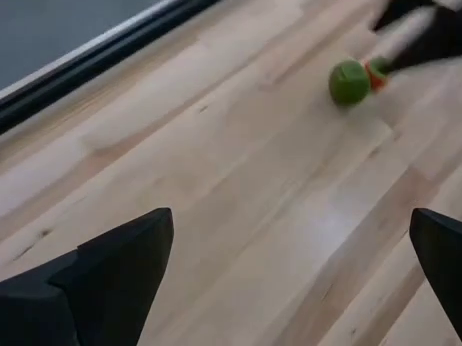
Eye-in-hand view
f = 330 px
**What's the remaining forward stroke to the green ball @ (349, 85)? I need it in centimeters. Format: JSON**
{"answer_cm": 27.7}

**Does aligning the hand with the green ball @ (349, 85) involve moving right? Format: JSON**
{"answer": true}

